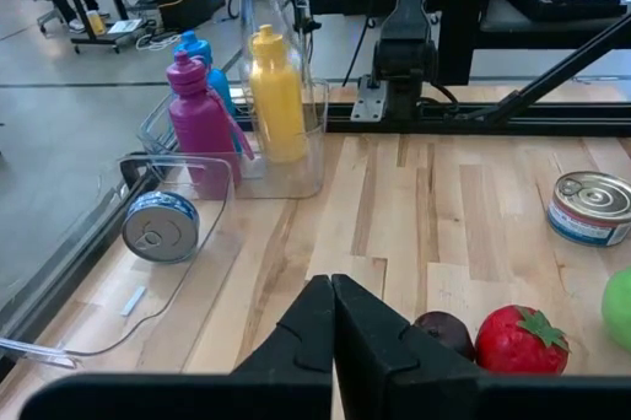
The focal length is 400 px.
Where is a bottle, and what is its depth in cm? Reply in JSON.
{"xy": [274, 76], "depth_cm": 54.3}
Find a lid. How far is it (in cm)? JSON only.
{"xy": [192, 44], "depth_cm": 52.8}
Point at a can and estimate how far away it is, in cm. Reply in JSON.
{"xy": [599, 204], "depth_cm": 42.1}
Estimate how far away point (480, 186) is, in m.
0.530
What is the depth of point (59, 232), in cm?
196.3
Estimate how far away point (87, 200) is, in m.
2.144
